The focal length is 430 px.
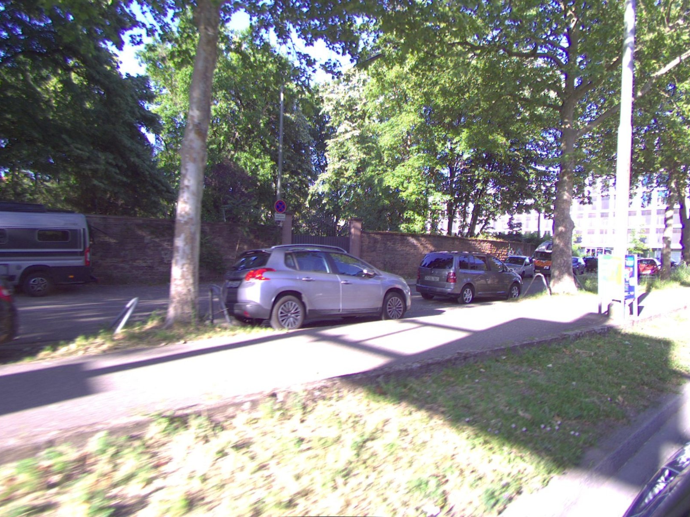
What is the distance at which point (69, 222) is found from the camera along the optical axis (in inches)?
514

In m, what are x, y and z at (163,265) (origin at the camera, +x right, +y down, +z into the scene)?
(-7.40, 0.28, 17.17)

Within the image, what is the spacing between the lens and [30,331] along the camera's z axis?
721cm

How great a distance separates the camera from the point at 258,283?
7087 millimetres

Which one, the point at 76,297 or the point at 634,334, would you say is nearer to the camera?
the point at 634,334

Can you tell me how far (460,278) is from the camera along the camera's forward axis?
523 inches

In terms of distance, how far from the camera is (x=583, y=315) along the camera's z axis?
8.77m

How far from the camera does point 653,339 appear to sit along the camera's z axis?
22.9 feet

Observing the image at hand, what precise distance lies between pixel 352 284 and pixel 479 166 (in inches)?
941

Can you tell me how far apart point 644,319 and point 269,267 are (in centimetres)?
706

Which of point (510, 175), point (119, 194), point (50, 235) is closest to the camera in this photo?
point (50, 235)

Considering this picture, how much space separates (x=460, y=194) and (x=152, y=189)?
2245cm

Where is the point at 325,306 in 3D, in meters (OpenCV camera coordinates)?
(-0.36, 0.83, 7.78)

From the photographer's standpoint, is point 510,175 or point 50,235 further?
point 510,175

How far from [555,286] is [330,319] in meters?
8.82

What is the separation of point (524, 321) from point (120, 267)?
47.7 feet

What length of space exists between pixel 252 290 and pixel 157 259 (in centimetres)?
1159

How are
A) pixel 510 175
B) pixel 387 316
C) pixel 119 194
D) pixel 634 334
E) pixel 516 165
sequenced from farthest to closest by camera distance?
pixel 510 175 → pixel 516 165 → pixel 119 194 → pixel 387 316 → pixel 634 334

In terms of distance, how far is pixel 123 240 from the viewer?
16.2 meters

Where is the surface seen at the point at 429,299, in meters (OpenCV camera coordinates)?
(2.78, 1.29, 14.20)

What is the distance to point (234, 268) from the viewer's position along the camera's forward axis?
25.2 feet

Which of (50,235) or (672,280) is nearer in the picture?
(50,235)

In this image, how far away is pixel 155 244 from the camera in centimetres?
1679
